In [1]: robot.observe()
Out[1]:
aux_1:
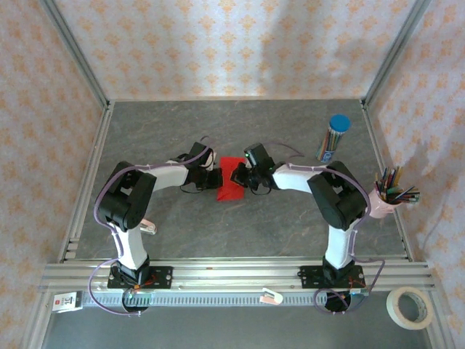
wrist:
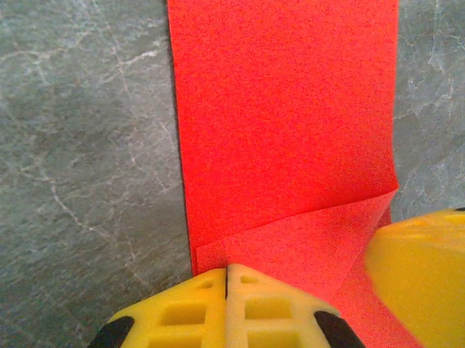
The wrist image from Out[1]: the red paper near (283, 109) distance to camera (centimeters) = 9.4
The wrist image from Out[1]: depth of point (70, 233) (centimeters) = 7.0
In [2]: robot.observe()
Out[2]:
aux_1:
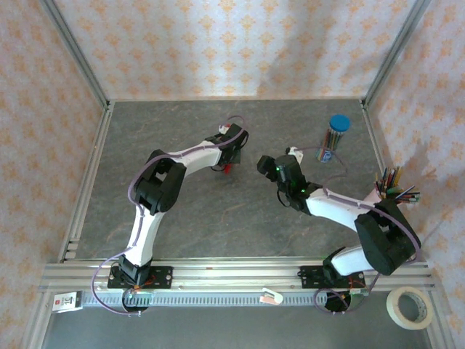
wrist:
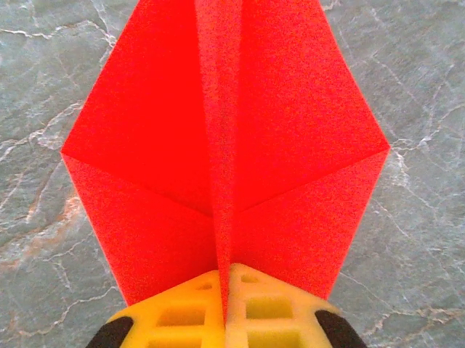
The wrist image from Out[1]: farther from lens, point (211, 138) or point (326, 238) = point (326, 238)
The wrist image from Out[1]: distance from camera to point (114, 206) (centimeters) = 7.4
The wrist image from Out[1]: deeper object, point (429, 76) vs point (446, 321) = point (429, 76)
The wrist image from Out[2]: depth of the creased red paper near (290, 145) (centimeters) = 8.9
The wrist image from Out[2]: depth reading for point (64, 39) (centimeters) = 11.9
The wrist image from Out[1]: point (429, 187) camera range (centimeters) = 14.6
